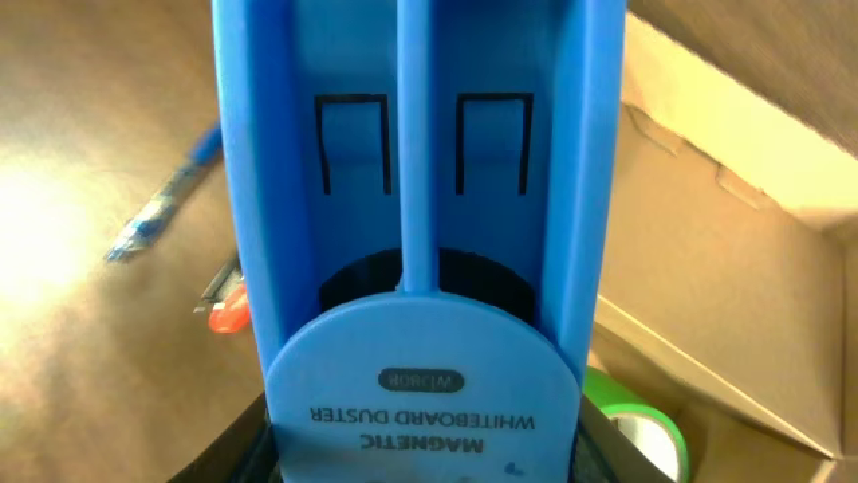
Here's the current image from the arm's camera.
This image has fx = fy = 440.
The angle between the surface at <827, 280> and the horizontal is 28 deg.
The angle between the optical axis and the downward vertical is 5 deg.
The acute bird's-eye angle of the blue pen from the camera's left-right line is 50 deg.
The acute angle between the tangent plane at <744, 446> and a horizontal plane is 88 deg.
